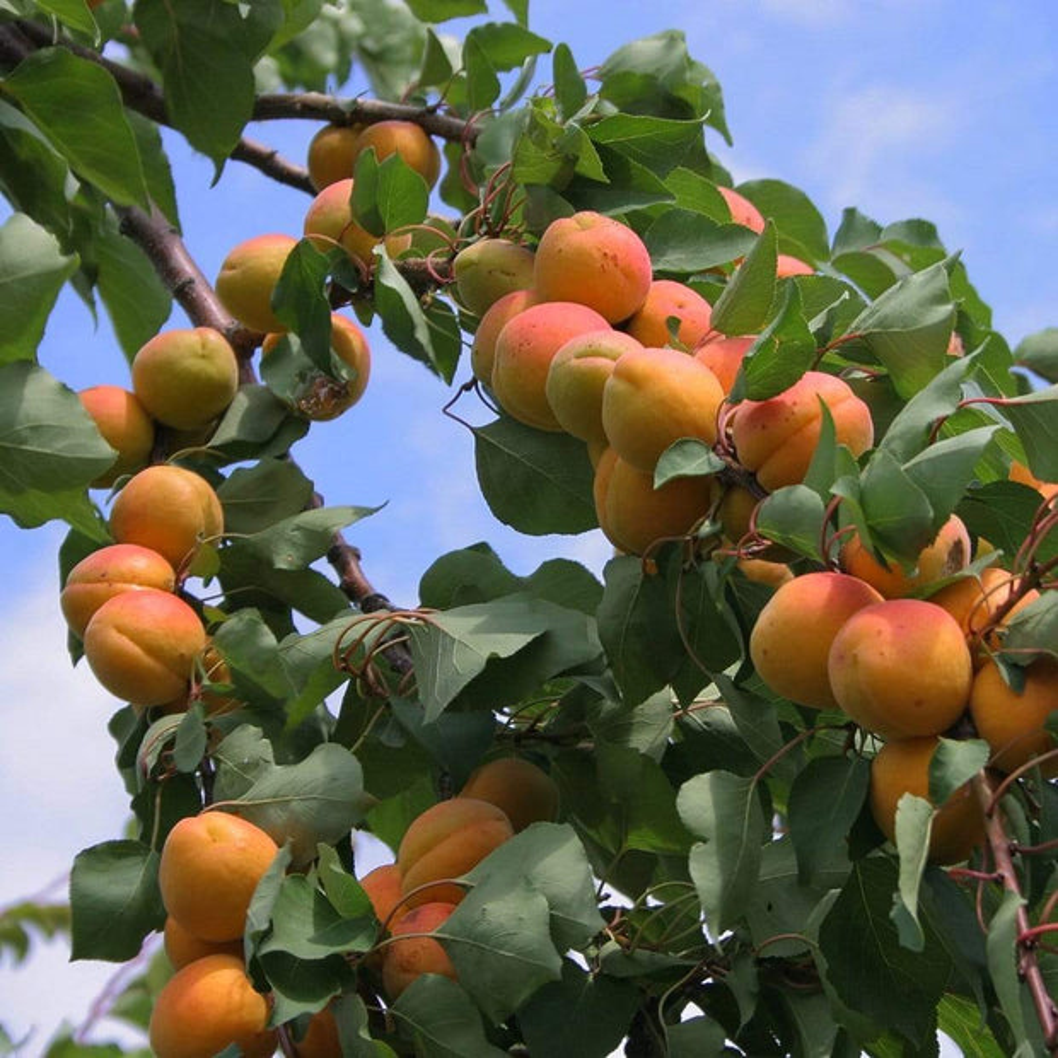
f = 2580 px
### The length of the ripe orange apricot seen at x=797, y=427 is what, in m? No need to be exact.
about 0.05 meters

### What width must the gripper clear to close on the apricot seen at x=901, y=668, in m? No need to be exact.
about 0.05 meters

